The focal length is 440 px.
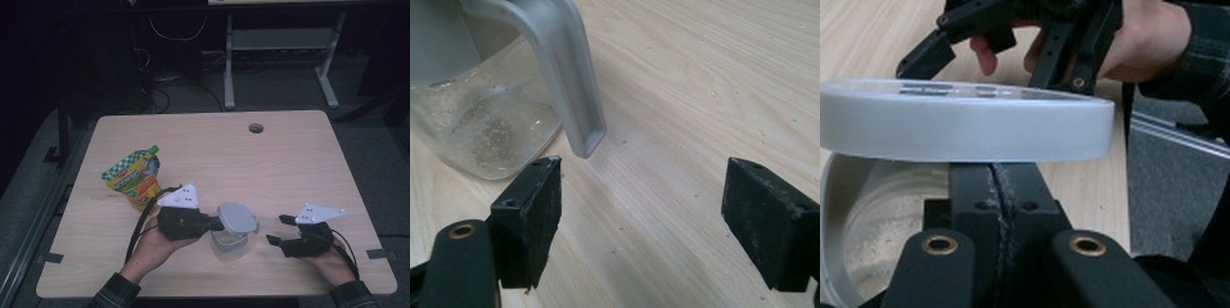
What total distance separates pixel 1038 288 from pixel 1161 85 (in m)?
0.27

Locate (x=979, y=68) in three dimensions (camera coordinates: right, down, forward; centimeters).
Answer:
(-4.0, -7.1, 36.2)

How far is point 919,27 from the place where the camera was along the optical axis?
378mm

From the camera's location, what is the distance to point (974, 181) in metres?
0.09

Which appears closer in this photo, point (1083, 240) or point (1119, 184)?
point (1083, 240)

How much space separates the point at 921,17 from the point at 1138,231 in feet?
3.09

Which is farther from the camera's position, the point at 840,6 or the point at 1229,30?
the point at 840,6

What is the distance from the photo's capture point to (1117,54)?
0.28 m

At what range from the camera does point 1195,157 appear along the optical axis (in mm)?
1456

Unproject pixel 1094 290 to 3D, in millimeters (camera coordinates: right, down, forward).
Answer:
(9, 19, 64)

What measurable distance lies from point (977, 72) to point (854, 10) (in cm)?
12.9

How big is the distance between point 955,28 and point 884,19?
5.67 inches

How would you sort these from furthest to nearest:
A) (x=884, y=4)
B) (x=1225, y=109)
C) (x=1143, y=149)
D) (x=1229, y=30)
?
(x=1143, y=149)
(x=884, y=4)
(x=1225, y=109)
(x=1229, y=30)

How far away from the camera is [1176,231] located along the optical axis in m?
1.23

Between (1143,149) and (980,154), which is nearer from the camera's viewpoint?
(980,154)

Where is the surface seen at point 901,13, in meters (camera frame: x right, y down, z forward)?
(-0.114, -0.130, 0.385)

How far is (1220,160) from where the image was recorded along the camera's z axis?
4.855 ft

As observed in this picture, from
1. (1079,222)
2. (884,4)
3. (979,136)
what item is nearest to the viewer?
(979,136)

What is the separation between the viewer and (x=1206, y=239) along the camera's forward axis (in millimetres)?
526

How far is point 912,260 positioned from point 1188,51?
0.28m

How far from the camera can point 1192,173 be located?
1401 mm

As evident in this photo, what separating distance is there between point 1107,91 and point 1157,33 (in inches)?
3.99

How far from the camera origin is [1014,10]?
0.866ft
